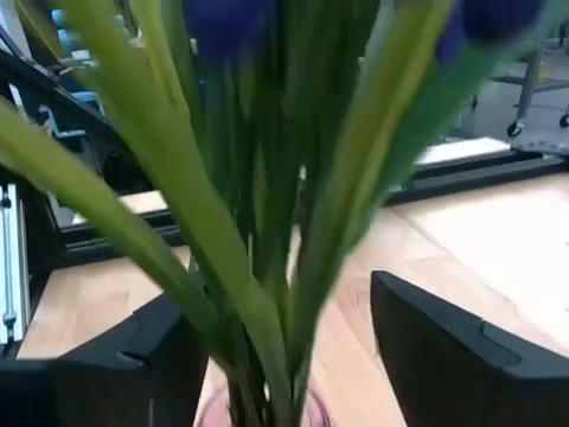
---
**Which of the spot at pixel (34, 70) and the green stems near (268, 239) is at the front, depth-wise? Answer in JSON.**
{"estimate": "green stems near (268, 239)"}

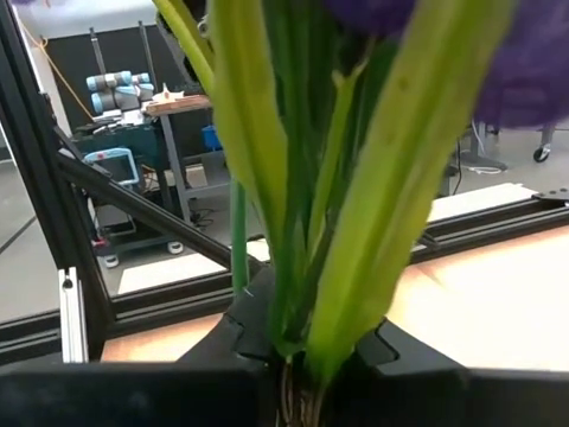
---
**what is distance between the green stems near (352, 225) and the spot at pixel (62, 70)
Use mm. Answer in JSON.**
{"estimate_mm": 4078}

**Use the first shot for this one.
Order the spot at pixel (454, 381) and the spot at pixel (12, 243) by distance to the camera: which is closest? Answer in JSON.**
{"estimate": "spot at pixel (454, 381)"}

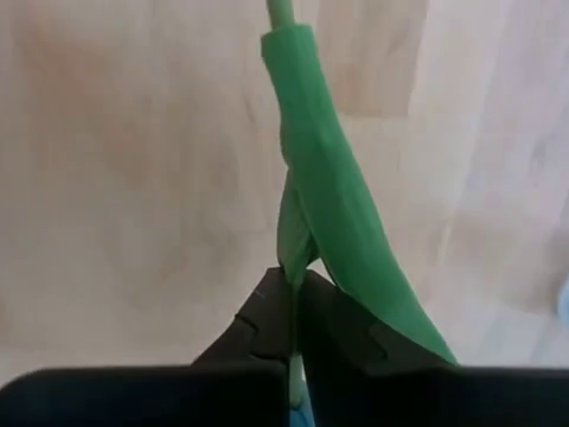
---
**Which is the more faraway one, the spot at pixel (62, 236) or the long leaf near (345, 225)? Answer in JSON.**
{"estimate": "spot at pixel (62, 236)"}

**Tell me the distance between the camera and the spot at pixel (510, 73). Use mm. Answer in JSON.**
{"estimate_mm": 187}

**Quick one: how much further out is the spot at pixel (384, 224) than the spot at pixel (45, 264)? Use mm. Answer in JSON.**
{"estimate_mm": 62}

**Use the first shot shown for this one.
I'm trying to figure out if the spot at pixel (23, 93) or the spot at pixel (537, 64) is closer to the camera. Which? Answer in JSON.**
{"estimate": "spot at pixel (23, 93)"}

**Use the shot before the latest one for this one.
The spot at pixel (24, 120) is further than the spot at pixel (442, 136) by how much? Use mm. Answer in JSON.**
{"estimate_mm": 304}

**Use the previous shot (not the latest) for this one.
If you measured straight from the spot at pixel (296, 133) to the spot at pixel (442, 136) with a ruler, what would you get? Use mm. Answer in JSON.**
{"estimate_mm": 22}

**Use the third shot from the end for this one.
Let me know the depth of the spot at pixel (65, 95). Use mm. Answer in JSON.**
{"estimate_mm": 354}

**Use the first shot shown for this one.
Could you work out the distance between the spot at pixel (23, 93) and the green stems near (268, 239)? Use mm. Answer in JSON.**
{"estimate_mm": 383}

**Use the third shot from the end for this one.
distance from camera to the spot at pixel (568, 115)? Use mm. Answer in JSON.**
{"estimate_mm": 3312}

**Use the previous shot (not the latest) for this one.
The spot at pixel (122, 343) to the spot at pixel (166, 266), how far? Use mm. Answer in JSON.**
{"estimate_mm": 173}

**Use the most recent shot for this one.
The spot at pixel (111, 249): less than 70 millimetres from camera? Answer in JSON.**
{"estimate": false}

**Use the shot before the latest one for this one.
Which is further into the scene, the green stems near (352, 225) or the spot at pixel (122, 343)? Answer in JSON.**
{"estimate": "spot at pixel (122, 343)"}

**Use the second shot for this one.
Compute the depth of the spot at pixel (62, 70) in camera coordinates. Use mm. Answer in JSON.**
{"estimate_mm": 3342}

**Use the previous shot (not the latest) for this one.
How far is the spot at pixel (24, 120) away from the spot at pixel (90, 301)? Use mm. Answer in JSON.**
{"estimate_mm": 212}

